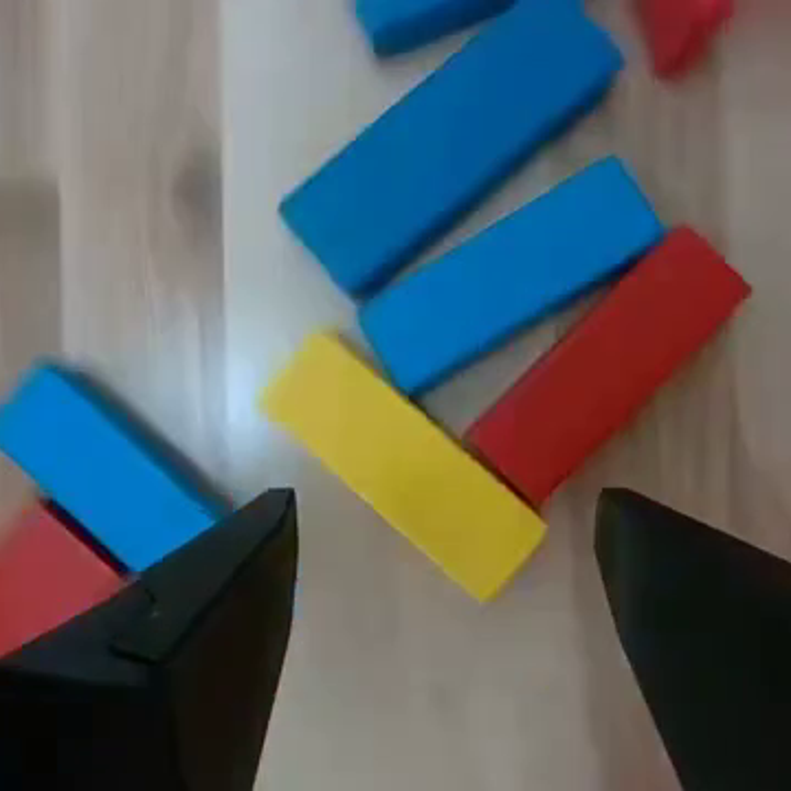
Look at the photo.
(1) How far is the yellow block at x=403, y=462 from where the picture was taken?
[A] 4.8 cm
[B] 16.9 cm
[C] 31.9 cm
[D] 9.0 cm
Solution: B
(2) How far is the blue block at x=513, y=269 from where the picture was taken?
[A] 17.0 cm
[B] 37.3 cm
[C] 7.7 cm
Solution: A
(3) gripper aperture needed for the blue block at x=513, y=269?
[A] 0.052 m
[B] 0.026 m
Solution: B
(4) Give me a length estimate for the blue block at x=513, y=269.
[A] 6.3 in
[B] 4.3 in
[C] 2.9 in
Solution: C
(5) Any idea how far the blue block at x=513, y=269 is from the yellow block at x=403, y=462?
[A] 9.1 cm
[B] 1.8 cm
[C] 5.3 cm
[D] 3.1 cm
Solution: C
